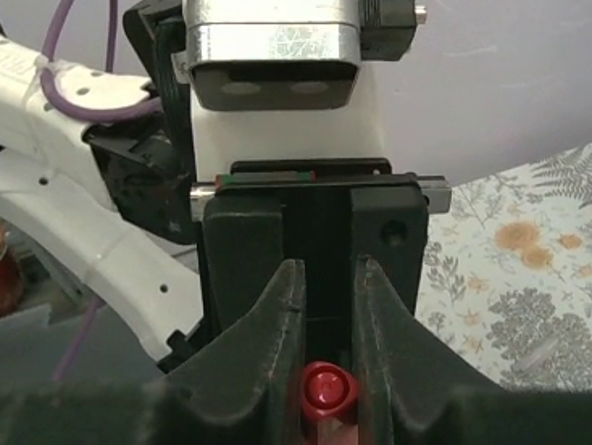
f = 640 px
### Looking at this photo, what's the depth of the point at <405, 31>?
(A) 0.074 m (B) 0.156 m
(B)

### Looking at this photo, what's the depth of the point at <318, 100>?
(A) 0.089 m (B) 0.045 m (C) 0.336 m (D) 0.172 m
(D)

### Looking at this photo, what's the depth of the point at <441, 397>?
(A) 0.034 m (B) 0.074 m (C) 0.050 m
(B)

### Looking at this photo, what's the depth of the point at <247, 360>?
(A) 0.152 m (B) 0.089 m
(B)

